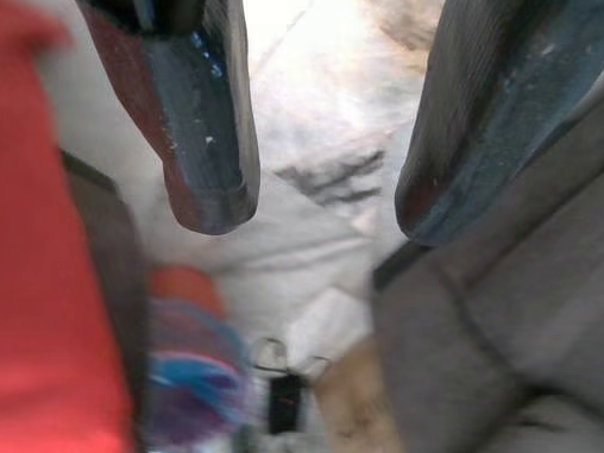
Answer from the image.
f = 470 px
The surface at [111, 377] from the surface at [423, 321], distance? approximately 62.8 centimeters
The surface at [350, 299] from the surface at [334, 156], distance? approximately 37.3 centimeters
The surface at [346, 31] from the surface at [460, 167], distance? approximately 72.8 centimeters
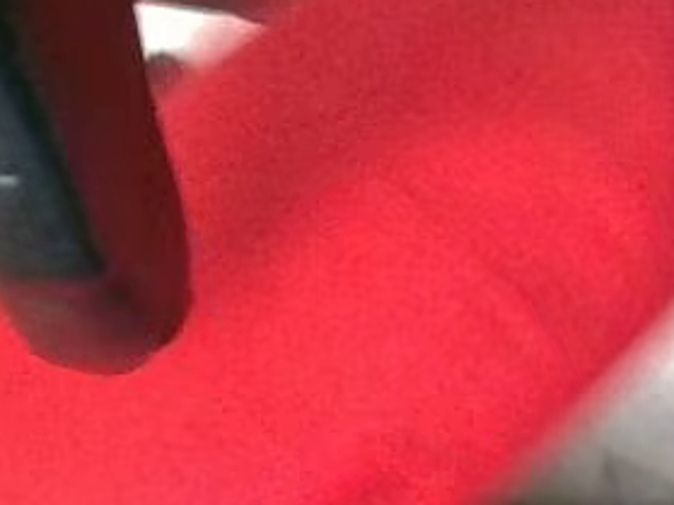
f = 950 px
The red pillow at [329, 407] from the surface at [356, 428], distance? approximately 0.4 centimeters
The surface at [211, 503] from the surface at [506, 349], distance? approximately 4.0 centimeters
The surface at [245, 484] from the surface at [501, 233], distance? approximately 4.3 centimeters
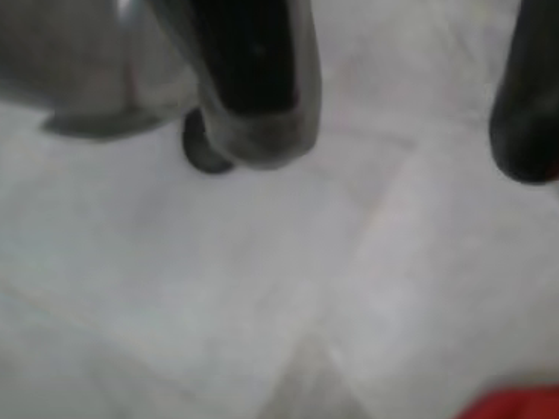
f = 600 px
The marble floor at [167, 369] from the surface at [310, 119], distance? approximately 58.3 centimeters
The surface at [357, 50] from the surface at [240, 346], distance? approximately 32.6 centimeters
The surface at [488, 418] from the surface at [418, 283], distance? approximately 14.9 centimeters
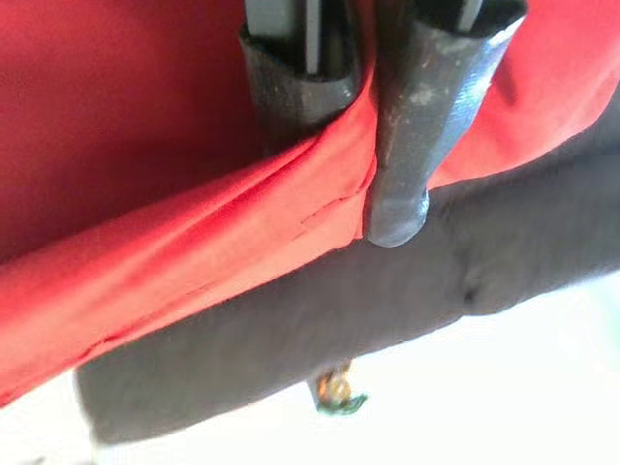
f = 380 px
The surface at [351, 207] from the surface at [265, 342], distance? approximately 57.2 centimeters
The surface at [330, 324] from the surface at [230, 352], distance? approximately 16.6 centimeters
The surface at [216, 347] from the surface at [413, 282], distance? approximately 34.6 centimeters
